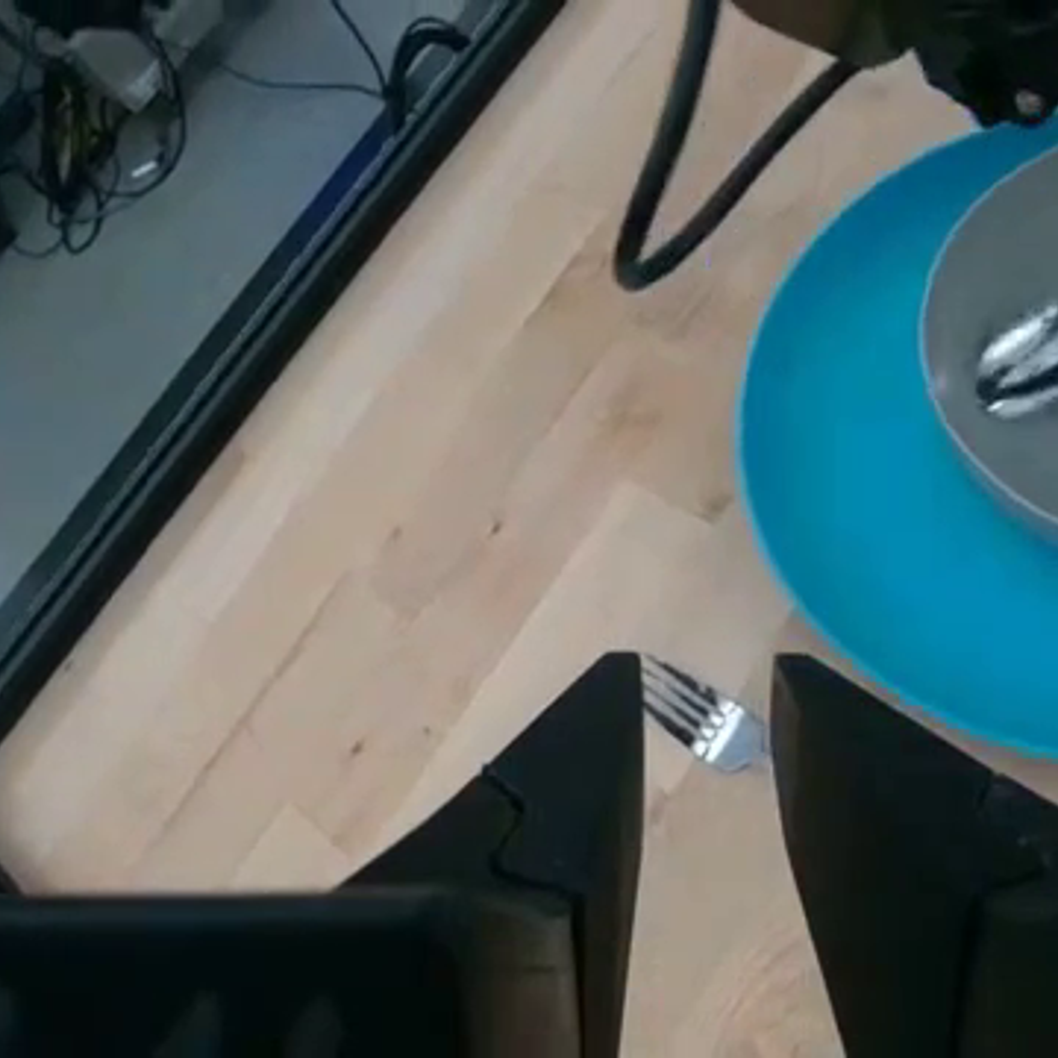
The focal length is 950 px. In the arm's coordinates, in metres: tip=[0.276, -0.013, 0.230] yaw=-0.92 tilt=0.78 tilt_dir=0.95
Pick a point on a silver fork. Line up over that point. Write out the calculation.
Silver fork: at (697, 715)
Going straight down, the gripper lands at: (858, 851)
Error right in the image ≈ -0.055 m
Error up in the image ≈ 0.050 m
Image right, in the arm's axes = (cos(yaw), sin(yaw)) = (cos(-0.92), sin(-0.92)) = (0.606, -0.796)
Image up, in the arm's axes = (-sin(yaw), cos(yaw)) = (0.796, 0.606)
Move = error right × image right + error up × image up = -0.055 × (0.606, -0.796) + 0.050 × (0.796, 0.606) = (0.006, 0.074) m
New position = tip + move = (0.276, -0.013) + (0.006, 0.074) = (0.282, 0.061) m
Length of the move = √(0.006² + 0.074²) = 0.074 m
Lined up before the move (within 0.02 m)? 0.074 ≥ 0.02, so no
